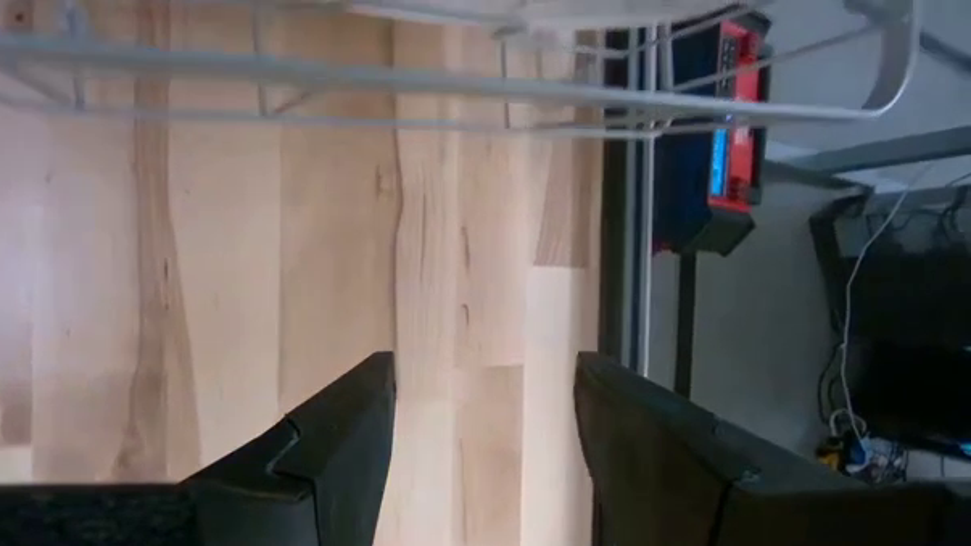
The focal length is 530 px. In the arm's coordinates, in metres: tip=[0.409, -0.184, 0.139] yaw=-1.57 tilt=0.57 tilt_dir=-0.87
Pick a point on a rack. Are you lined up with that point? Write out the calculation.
Rack: pixel (42, 86)
Spot straight below the gripper: (333, 325)
Gap right in the picture: about -0.108 m
Gap up in the picture: about 0.091 m
Picture right, in the arm's axes = (cos(yaw), sin(yaw)) = (cos(-1.57), sin(-1.57)) = (0.001, -1.000)
Picture up, in the arm's axes = (-sin(yaw), cos(yaw)) = (1.000, 0.001)
Move = gap right * picture right + gap up * picture up = -0.108 * (0.001, -1.000) + 0.091 * (1.000, 0.001) = (0.091, 0.108) m
Target = tip + move = (0.409, -0.184) + (0.091, 0.108) = (0.500, -0.076) m
Length of the move = sqrt(0.091^2 + 0.108^2) = 0.141 m
Lined up (within 0.02 m)? 0.141 >= 0.02, so no
